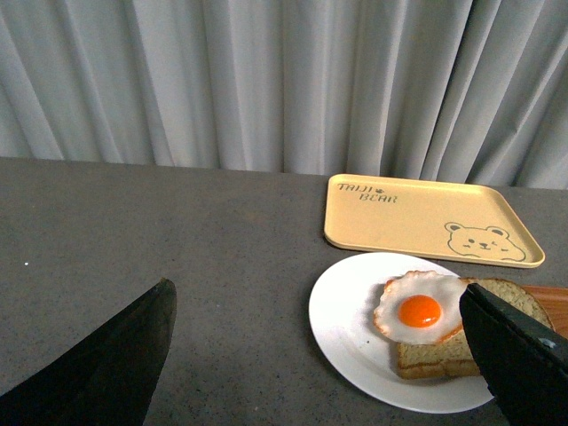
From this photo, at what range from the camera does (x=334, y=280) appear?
0.415m

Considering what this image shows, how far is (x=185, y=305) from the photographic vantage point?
1.357 feet

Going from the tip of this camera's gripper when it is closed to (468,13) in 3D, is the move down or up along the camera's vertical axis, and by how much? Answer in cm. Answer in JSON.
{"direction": "up", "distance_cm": 32.1}

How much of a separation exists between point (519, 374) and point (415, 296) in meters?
0.294

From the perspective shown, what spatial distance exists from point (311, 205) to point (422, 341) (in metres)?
0.329

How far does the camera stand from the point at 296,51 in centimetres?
58.2

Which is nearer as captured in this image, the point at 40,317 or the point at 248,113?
the point at 40,317

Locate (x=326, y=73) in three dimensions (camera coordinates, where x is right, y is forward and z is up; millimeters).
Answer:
(72, 601, 247)

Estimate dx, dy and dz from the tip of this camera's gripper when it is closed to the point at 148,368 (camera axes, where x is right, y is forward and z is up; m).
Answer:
(-0.041, -0.017, -0.015)

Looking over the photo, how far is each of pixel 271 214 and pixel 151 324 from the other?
0.510 meters

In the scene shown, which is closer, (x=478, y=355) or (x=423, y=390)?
(x=478, y=355)

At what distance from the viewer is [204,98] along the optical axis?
0.670 meters

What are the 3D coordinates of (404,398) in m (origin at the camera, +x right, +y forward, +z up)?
(0.102, 0.298, -0.153)

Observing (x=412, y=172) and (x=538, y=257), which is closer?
(x=538, y=257)

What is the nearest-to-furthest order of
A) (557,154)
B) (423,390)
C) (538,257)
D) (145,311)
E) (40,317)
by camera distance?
1. (145,311)
2. (423,390)
3. (40,317)
4. (538,257)
5. (557,154)

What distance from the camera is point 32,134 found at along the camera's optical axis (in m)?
0.715

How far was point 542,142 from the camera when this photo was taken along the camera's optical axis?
0.642 meters

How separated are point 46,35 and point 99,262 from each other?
44.7 centimetres

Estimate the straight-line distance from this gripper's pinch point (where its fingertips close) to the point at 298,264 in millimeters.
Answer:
382

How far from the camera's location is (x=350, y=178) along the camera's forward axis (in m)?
0.693

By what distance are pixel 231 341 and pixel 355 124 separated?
0.458 m

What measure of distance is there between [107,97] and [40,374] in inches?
28.24

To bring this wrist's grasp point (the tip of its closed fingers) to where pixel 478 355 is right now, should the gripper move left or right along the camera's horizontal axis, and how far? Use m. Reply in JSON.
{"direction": "right", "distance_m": 0.042}

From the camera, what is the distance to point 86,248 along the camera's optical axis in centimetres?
51.0

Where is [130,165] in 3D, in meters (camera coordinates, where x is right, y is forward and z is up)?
(-0.331, 0.766, 0.114)

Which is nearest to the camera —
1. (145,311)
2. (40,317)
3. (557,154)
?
(145,311)

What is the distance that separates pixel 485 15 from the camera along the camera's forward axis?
0.508 m
